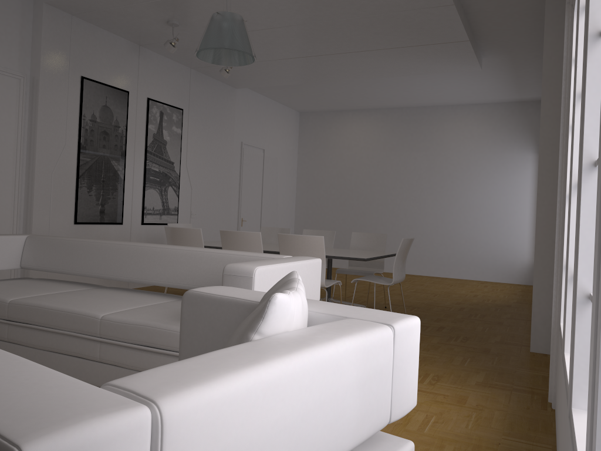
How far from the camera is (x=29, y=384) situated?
73 centimetres

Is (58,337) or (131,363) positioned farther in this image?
(58,337)

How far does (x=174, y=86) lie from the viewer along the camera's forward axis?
7.77m

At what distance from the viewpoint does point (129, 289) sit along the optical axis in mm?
3653

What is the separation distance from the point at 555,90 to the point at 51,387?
4.79 metres

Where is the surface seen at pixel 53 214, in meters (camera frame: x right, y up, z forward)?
(-2.83, 0.01, 5.97)

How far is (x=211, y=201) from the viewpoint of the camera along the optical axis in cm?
875

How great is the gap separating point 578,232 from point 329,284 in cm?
340

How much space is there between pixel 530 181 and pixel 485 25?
14.8 feet

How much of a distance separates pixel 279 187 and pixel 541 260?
7253 millimetres

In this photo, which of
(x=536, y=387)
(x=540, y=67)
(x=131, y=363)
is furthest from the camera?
(x=540, y=67)

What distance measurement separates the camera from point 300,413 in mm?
953

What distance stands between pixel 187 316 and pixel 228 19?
2.69 meters

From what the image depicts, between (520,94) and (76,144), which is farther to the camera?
(520,94)

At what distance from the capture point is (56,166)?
5972 millimetres

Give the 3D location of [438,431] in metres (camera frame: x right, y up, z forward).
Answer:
(0.72, -1.14, 2.73)

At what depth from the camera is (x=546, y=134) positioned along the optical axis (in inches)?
180

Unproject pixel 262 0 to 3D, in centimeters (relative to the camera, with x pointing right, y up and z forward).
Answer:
(-40, 223, 541)

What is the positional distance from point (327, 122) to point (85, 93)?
6.33 m

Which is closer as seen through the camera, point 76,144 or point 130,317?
point 130,317

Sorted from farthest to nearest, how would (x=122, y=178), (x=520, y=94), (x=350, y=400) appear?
(x=520, y=94)
(x=122, y=178)
(x=350, y=400)

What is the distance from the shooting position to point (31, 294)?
330cm

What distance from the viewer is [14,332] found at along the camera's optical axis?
10.1 feet
